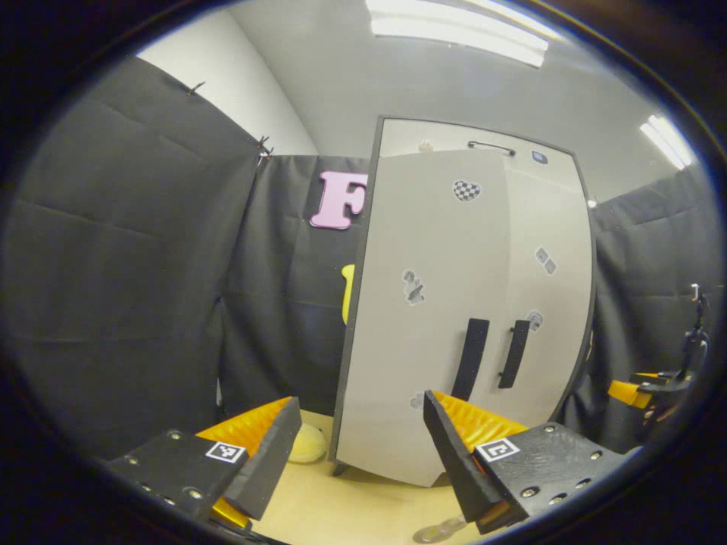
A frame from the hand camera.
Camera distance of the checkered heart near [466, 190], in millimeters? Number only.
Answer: 403
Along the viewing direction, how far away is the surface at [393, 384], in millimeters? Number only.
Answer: 382
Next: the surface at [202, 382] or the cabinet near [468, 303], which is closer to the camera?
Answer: cabinet near [468, 303]
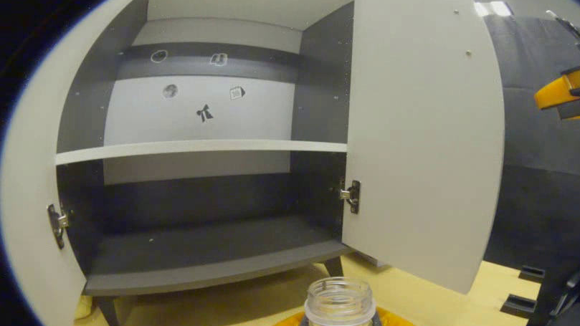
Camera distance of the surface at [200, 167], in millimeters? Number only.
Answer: 547
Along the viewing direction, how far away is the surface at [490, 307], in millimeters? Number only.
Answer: 227
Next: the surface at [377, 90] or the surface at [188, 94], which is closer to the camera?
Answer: surface at [377, 90]
